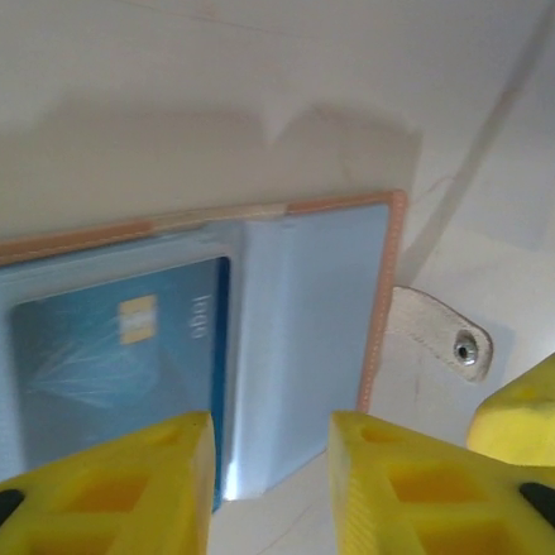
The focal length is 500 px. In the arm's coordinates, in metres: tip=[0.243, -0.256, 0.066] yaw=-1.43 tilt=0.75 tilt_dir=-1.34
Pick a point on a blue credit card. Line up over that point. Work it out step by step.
Blue credit card: pixel (119, 355)
Where the gripper would land: (159, 351)
Gap right in the image ≈ -0.011 m
Gap up in the image ≈ 0.004 m
Image right, in the arm's axes = (cos(yaw), sin(yaw)) = (cos(-1.43), sin(-1.43)) = (0.140, -0.990)
Image up, in the arm's axes = (-sin(yaw), cos(yaw)) = (0.990, 0.140)
Move = gap right × image right + gap up × image up = -0.011 × (0.140, -0.990) + 0.004 × (0.990, 0.140) = (0.002, 0.011) m
Goal = tip + move = (0.243, -0.256) + (0.002, 0.011) = (0.245, -0.245) m
Length of the move = √(0.002² + 0.011²) = 0.011 m
Lined up to begin with (within 0.02 m)? 0.011 < 0.02, so yes
